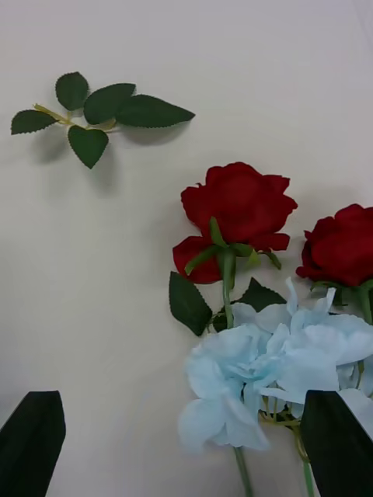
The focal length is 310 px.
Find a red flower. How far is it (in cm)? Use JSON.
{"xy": [345, 247], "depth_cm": 23.3}
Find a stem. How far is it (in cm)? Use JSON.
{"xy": [238, 453], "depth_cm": 23.8}
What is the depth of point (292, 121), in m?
0.312
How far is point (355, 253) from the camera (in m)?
0.230
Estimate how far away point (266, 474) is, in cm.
24.0
